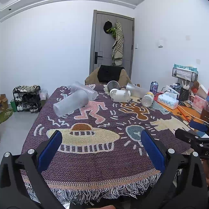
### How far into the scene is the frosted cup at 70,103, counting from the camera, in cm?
about 39.9 centimeters

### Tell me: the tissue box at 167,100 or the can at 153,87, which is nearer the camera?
the tissue box

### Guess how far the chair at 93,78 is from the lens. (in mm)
about 1241 millimeters

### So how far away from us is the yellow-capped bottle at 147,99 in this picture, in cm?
about 50.9 centimeters

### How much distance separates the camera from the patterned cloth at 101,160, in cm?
about 21.8 centimeters

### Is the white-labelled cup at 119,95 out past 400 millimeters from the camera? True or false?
true

